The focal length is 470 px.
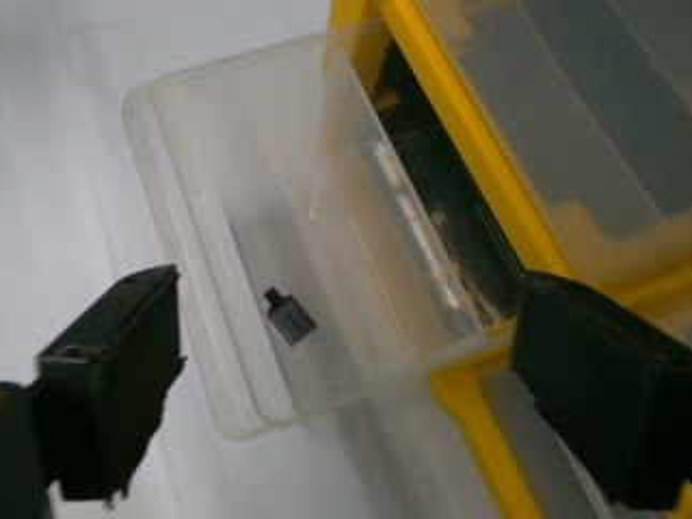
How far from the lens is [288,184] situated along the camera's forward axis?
261 mm

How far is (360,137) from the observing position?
0.180 metres

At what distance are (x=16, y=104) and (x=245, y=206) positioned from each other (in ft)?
0.488

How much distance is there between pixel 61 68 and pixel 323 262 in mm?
198

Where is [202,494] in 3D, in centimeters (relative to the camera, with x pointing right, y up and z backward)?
(-6.4, -10.4, -20.3)

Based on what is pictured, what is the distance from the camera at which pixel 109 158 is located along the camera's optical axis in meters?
0.250

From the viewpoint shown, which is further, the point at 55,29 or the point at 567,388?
the point at 55,29

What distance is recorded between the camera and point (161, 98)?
0.152 meters

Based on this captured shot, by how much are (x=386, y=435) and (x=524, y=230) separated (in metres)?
0.130

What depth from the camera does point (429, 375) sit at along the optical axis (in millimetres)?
217

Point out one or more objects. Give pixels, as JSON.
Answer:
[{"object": "drawer", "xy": [210, 184]}]

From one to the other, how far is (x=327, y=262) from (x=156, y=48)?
0.173 m

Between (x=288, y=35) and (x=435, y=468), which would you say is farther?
(x=288, y=35)

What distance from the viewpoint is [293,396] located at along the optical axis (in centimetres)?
22.3

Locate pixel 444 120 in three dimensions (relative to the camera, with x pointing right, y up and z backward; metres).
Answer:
(0.031, 0.044, -0.153)

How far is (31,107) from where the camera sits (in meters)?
0.254

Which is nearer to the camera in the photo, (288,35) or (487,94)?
(487,94)

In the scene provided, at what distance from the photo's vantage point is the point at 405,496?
21.6 centimetres
